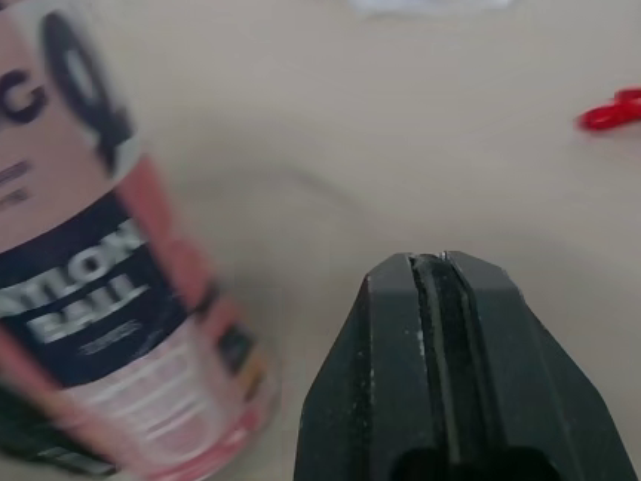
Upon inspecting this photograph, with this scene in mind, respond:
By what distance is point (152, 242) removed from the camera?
6.01 inches

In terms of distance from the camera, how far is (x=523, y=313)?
71mm

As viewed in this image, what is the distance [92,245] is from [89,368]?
0.114 ft

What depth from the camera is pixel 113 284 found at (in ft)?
0.483

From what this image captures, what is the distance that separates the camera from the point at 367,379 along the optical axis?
0.064 meters

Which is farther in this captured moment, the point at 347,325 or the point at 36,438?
the point at 36,438

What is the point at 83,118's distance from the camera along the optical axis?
0.134 m

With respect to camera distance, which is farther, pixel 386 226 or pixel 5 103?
pixel 386 226

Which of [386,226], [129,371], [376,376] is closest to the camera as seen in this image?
[376,376]

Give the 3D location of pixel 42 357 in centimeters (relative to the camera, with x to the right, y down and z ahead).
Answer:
(-6.8, 2.8, 15.1)

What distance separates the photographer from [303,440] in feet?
0.204

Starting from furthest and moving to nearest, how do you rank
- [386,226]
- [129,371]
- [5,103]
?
[386,226] → [129,371] → [5,103]

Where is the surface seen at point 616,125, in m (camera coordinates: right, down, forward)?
(0.143, -0.056, 0.267)

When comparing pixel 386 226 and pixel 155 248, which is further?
pixel 386 226

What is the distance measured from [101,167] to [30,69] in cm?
2.5

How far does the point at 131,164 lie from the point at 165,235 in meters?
0.021

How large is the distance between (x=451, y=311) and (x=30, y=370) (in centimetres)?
12.4

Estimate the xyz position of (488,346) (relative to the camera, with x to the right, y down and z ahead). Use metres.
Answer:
(0.019, 0.012, 0.065)

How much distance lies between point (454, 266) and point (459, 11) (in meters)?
0.381

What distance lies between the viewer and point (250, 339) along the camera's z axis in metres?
0.194

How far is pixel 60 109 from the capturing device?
0.129 metres

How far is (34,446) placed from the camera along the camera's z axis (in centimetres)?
18.6

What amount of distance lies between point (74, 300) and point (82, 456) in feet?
0.213
